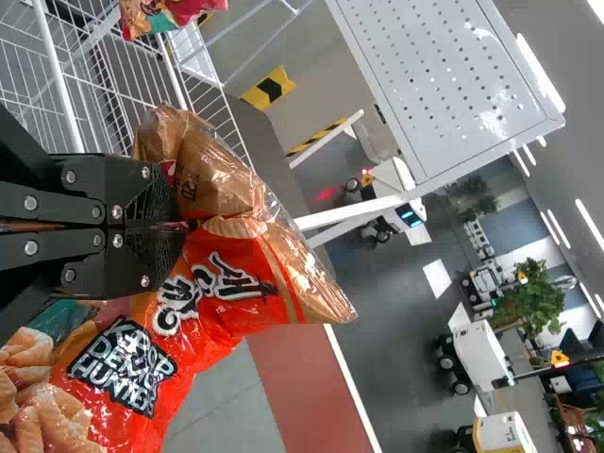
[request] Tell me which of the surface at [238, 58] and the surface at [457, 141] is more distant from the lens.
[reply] The surface at [238, 58].
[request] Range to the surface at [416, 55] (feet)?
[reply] 1.8 feet.
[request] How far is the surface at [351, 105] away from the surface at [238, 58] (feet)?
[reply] 2.4 feet.
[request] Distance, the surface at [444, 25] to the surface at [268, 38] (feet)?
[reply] 5.1 feet.
